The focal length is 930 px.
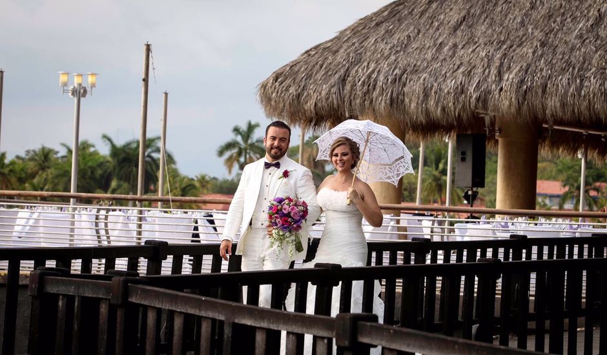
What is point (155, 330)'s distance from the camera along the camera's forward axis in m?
3.48

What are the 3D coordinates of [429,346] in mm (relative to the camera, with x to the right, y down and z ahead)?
(371, 496, 2742)

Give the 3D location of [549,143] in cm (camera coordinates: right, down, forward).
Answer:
(490, -68, 1862)

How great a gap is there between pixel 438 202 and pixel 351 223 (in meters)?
61.7

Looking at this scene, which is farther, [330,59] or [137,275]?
[330,59]

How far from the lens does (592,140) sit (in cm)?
1838

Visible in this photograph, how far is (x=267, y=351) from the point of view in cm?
321

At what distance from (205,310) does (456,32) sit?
38.1ft

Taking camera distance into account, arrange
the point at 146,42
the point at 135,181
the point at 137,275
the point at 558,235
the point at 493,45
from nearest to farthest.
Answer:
the point at 137,275
the point at 558,235
the point at 493,45
the point at 146,42
the point at 135,181

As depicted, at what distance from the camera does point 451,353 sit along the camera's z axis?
8.78 feet

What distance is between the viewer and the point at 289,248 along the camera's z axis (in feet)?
18.9

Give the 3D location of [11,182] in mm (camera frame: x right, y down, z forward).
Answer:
(-18773, 311, 60031)

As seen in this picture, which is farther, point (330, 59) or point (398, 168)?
point (330, 59)

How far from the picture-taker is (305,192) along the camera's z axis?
5.97m

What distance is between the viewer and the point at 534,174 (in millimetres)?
15523

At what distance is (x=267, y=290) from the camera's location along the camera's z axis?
5535mm

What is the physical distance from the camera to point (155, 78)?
81.6 feet

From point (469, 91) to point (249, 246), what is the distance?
304 inches

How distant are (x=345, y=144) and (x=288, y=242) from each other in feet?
2.35

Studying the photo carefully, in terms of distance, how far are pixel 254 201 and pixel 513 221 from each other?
185 inches

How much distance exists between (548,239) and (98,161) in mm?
63156

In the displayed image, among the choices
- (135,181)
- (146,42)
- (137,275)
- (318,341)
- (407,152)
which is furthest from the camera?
(135,181)

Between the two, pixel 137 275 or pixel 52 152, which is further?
pixel 52 152
